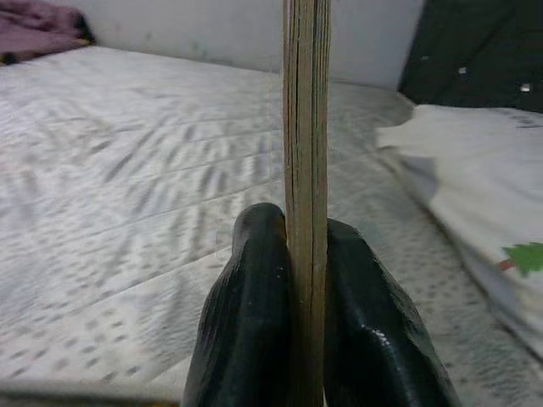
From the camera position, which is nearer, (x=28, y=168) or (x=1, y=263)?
(x=1, y=263)

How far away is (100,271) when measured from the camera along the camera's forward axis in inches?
13.55

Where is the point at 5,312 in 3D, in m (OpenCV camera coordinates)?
(-0.226, 0.093, 0.288)

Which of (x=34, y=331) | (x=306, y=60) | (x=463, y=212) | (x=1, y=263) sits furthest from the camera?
(x=463, y=212)

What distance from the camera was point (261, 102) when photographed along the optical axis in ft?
3.188

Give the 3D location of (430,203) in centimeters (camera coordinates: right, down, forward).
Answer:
(23.2, 0.3, 50.2)

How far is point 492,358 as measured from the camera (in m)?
0.331

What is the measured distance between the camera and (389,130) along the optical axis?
71.0 centimetres

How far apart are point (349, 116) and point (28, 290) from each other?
2.863 ft

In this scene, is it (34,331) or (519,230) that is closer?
(34,331)

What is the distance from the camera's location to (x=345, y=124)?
91.7 cm

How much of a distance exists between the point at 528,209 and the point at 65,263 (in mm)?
492

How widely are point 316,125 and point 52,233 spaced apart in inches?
15.94

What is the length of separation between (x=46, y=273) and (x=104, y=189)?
0.169 meters

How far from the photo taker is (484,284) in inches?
15.75

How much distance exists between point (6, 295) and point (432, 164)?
0.546 m

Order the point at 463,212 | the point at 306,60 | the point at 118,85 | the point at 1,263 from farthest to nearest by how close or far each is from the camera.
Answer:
the point at 118,85 → the point at 463,212 → the point at 1,263 → the point at 306,60

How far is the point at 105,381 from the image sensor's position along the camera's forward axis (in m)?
0.260

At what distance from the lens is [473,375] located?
0.311 metres

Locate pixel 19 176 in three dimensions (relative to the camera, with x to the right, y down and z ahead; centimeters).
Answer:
(-34.9, -3.5, 47.1)

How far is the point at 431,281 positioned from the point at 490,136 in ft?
0.799

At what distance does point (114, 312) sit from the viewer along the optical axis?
12.13 inches
